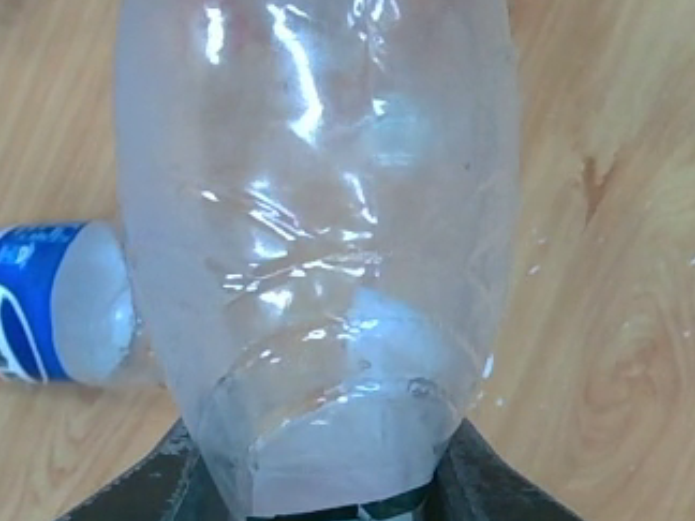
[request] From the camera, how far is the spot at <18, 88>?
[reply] 466 mm
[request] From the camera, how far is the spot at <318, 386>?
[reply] 96 mm
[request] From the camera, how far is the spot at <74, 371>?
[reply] 366 mm
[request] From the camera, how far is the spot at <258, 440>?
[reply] 96 mm
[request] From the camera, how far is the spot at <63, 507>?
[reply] 402 mm
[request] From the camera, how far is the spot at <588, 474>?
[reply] 310 mm
